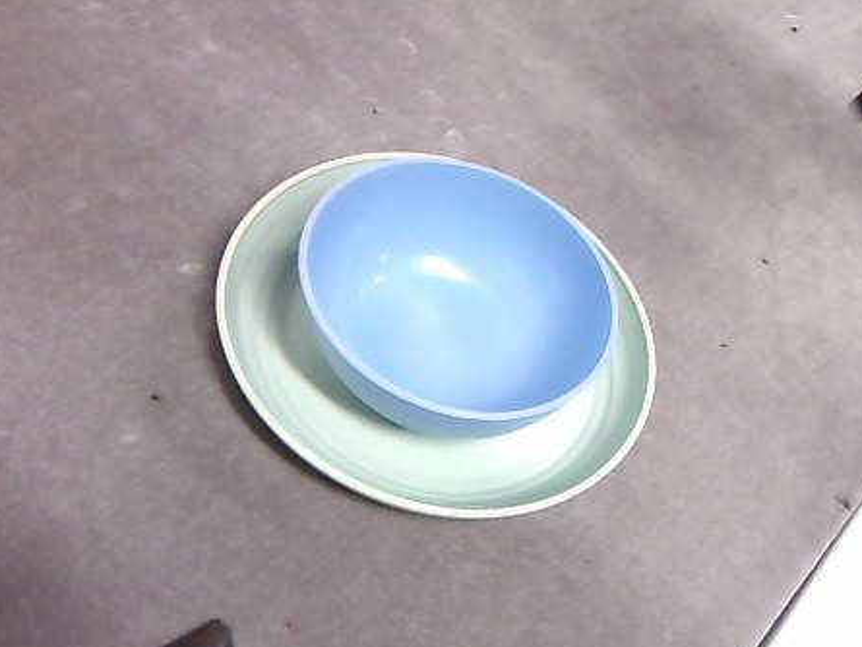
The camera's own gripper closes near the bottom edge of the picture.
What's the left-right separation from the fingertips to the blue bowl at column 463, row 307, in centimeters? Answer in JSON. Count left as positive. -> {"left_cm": 4.9}
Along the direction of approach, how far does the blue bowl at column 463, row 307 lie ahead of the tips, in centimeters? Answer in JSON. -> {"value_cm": 31.8}
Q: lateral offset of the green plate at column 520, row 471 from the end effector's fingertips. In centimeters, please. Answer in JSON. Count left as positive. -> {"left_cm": 2.0}
